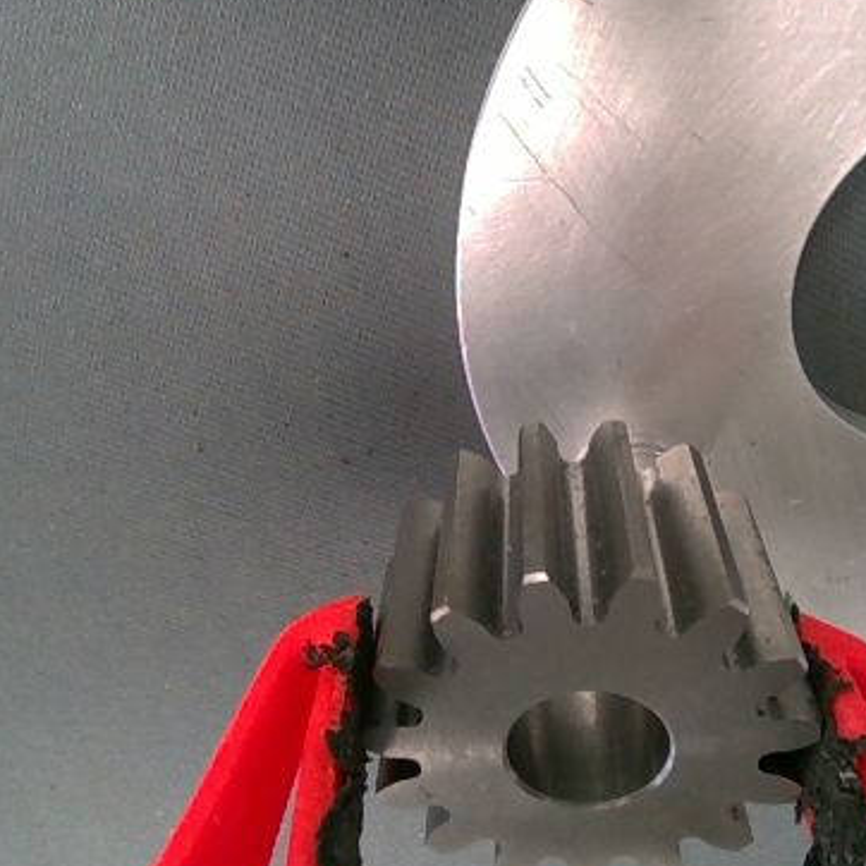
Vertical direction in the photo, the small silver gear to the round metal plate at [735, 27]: up.
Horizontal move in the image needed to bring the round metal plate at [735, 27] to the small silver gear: left.
